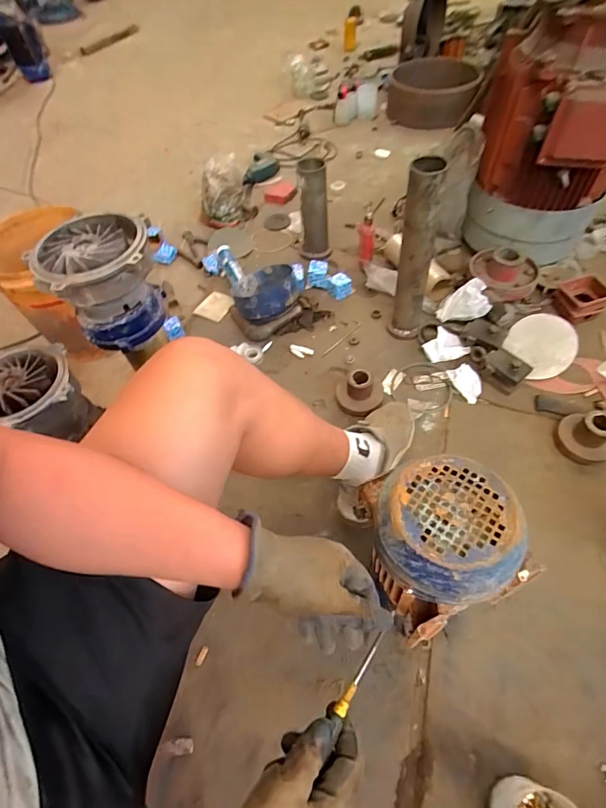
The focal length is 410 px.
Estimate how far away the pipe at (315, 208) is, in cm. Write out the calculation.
Opposite edges: (311, 157), (315, 259)
Real span ≈ 32.5 cm
Apparent span = sqrt((315 - 311)^2 + (259 - 157)^2) = 102 px
Depth = focal length * real span / apparent span = 410 * 32.5 / 102 = 130.6 cm
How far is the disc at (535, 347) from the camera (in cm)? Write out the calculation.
Opposite edges: (502, 346), (578, 346)
Real span ≈ 19.3 cm
Apparent span = 578 - 502 = 76 px
Depth = focal length * real span / apparent span = 410 * 19.3 / 76 = 104.1 cm
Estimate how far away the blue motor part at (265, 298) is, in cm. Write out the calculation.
Opposite edges: (235, 308), (296, 282)
Real span ≈ 19.6 cm
Apparent span = sqrt((296 - 235)^2 + (308 - 282)^2) = 66 px
Depth = focal length * real span / apparent span = 410 * 19.6 / 66 = 121.8 cm
